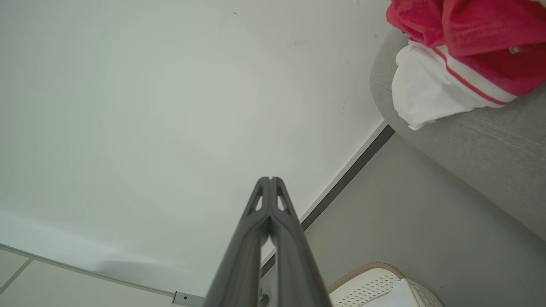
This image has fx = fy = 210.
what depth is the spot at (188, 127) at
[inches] Roughly 24.5 inches.
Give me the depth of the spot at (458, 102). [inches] It's about 7.2 inches away.
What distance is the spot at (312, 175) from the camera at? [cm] About 74.7 centimeters.
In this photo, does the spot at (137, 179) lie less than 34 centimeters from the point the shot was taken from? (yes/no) No
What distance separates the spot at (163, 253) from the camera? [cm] Close to 90.4 centimeters.
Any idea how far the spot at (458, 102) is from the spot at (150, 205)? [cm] About 87.1 centimeters.
